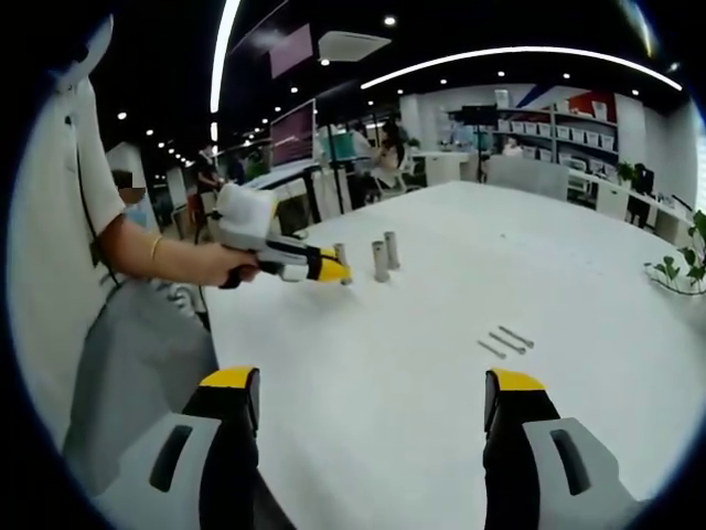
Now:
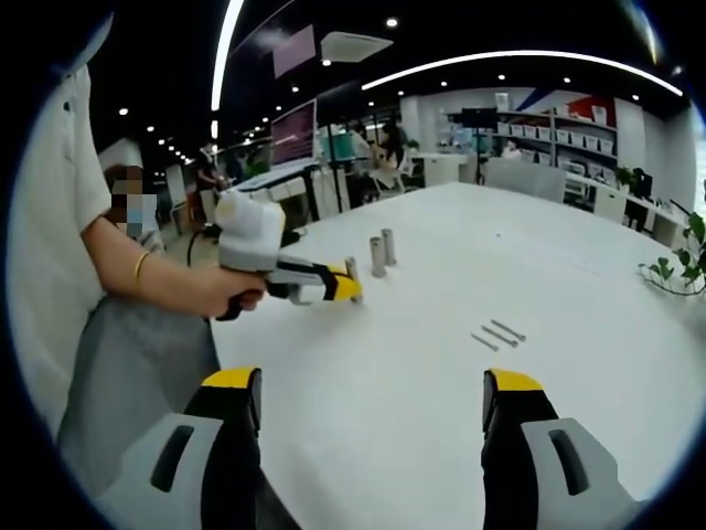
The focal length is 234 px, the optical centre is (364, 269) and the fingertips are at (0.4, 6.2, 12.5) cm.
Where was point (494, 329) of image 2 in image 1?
[502, 336]
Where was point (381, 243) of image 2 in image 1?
[383, 246]
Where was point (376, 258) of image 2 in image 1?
[379, 263]
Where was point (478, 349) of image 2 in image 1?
[485, 356]
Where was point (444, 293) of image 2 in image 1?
[448, 296]
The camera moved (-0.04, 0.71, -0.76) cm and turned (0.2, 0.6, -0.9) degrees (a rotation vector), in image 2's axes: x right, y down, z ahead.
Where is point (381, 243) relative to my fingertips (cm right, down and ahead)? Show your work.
Match in image 1: (383, 246)
Lens distortion: small
Corrected for the turn = (383, 246) rotated by (-0.2, -0.6, 0.9) degrees = (381, 247)
Disparity in y = 247 - 243 = 4 px, too small to triangulate
Estimated depth ~ 36.5 cm
Right of the camera = (x - centre x) * depth / focal length = (381 - 364) * 36.5 / 234 = 2.7 cm
Down from the camera = (y - centre y) * depth / focal length = (243 - 269) * 36.5 / 234 = -4.1 cm
Offset = (right, down, depth) - fingertips = (2.7, -4.1, 36.5) - (0.4, 6.2, 12.5) = (2.3, -10.3, 24.0) cm
Would closing now pinch that exact spot? no
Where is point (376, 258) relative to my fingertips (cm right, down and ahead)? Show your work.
Match in image 1: (379, 263)
Lens distortion: small
Corrected for the turn = (379, 263) rotated by (-0.2, -0.6, 0.9) degrees = (377, 264)
Disparity in y = 264 - 258 = 6 px, too small to triangulate
Estimated depth ~ 37.5 cm
Right of the camera = (x - centre x) * depth / focal length = (376 - 364) * 37.5 / 234 = 1.9 cm
Down from the camera = (y - centre y) * depth / focal length = (258 - 269) * 37.5 / 234 = -1.8 cm
Offset = (right, down, depth) - fingertips = (1.9, -1.8, 37.5) - (0.4, 6.2, 12.5) = (1.5, -8.0, 25.0) cm
Would closing now pinch that exact spot? no
